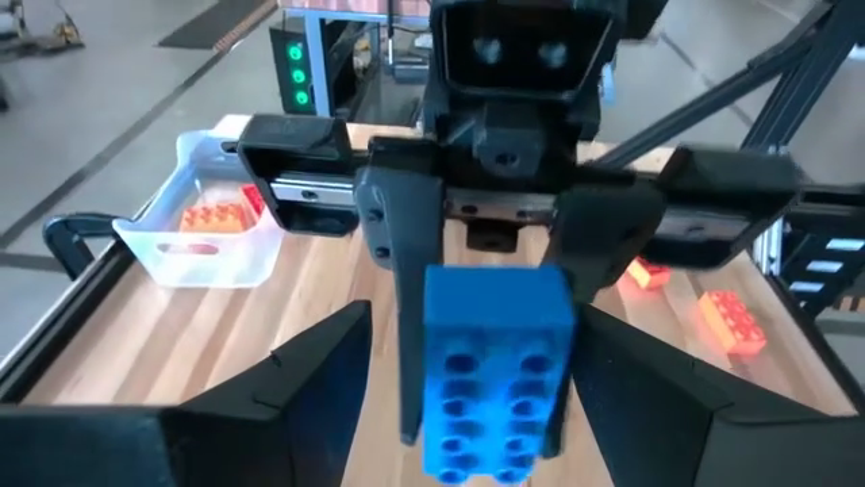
If the blue block seen at <500, 322> were picked up and set down at the orange brick seen at <727, 318>, it would have traveled across the image to the right.
Along the camera's depth axis, the orange brick seen at <727, 318> relative to the blue block seen at <500, 322> is farther.
The vertical direction in the image that takes the gripper away from the blue block seen at <500, 322> is down.
